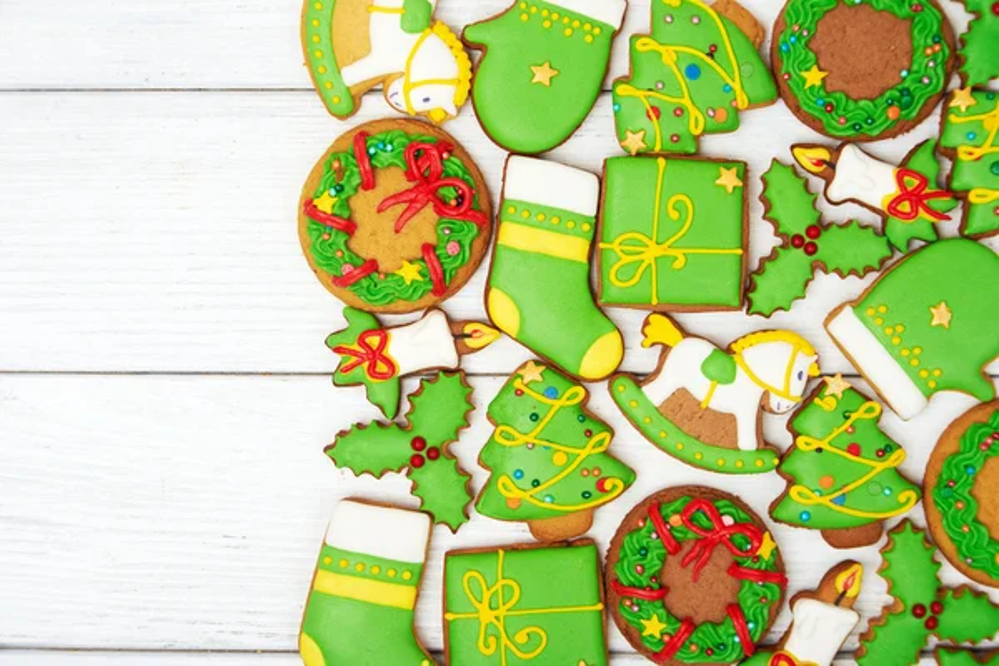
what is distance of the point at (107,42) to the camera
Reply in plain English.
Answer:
The point at (107,42) sits 55.4 cm from the camera.
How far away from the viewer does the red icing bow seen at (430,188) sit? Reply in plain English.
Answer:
The red icing bow seen at (430,188) sits 53.4 cm from the camera.
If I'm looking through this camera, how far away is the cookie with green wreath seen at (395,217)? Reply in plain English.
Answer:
The depth of the cookie with green wreath seen at (395,217) is 53.9 cm.
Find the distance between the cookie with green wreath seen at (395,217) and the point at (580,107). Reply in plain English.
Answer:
Going straight from the cookie with green wreath seen at (395,217) to the point at (580,107) covers 8.5 cm.
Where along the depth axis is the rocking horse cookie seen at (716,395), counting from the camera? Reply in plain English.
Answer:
Along the camera's viewing axis, the rocking horse cookie seen at (716,395) is 54.0 cm out.
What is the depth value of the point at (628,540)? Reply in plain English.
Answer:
The camera sees the point at (628,540) at a depth of 54.5 cm.
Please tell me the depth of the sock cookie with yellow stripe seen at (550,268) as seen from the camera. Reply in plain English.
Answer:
From the look of it, the sock cookie with yellow stripe seen at (550,268) is 54.1 cm from the camera.
